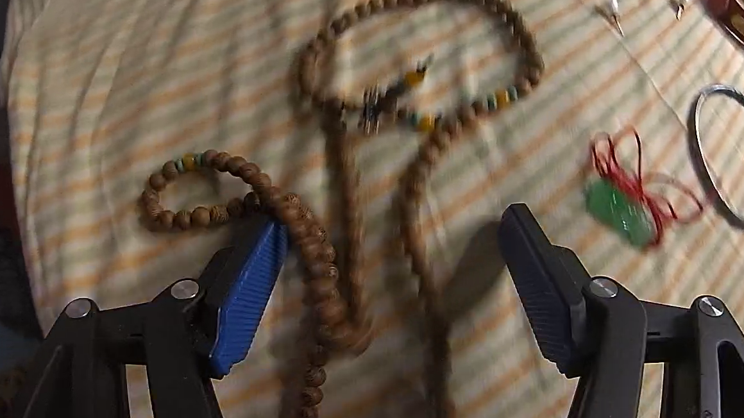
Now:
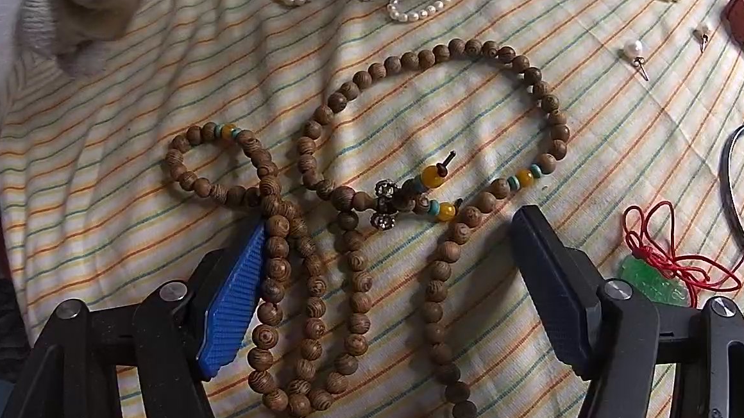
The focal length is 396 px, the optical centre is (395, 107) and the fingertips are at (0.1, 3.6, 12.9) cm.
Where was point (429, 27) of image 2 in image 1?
out of view
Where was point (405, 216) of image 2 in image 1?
[389, 125]
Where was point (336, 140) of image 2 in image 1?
[335, 58]
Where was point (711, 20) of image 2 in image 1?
out of view
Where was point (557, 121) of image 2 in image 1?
[533, 54]
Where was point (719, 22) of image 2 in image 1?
out of view
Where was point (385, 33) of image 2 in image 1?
out of view
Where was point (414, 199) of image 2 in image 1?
[398, 107]
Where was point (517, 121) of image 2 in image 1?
[498, 54]
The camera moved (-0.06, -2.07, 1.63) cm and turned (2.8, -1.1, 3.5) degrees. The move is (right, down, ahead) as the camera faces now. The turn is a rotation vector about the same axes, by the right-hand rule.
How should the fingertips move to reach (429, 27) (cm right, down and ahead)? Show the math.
Same point in image 1: out of view, so can't triangulate
Depth by eye ≈ 15.3 cm
Right of the camera = (x - centre x) * depth / focal length = (429 - 395) * 15.3 / 396 = 1.3 cm
Down from the camera = (y - centre y) * depth / focal length = (27 - 107) * 15.3 / 396 = -3.1 cm
From the fingertips = (right, down, depth) - fingertips = (1.3, -3.1, 15.3) - (0.1, 3.6, 12.9) = (1.2, -6.7, 2.4) cm
Between the fingers? no
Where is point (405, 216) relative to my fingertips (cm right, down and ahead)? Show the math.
Same point in image 1: (389, 125)
Lens distortion: small
With the camera's turn undone = (389, 125) rotated by (-2.8, 1.1, -3.5) degrees = (398, 145)
Parallax in y = 145 - 216 = -71 px
Pixels from centre = 145 - 107 = 38 px
Depth = (focal length * move down - pixels from centre * move ahead) / parallax = (396 * (-2.07) - 38 * 1.63) / (-71) = (-819.72 - 61.94) / (-71) = -881.66 / (-71) = 12.4 cm
Right of the camera = (x - centre x) * depth / focal length = (405 - 395) * 12.4 / 396 = 0.3 cm
Down from the camera = (y - centre y) * depth / focal length = (216 - 107) * 12.4 / 396 = 3.4 cm
From the fingertips = (right, down, depth) - fingertips = (0.3, 3.4, 12.4) - (0.1, 3.6, 12.9) = (0.2, -0.2, -0.5) cm
Between the fingers? yes
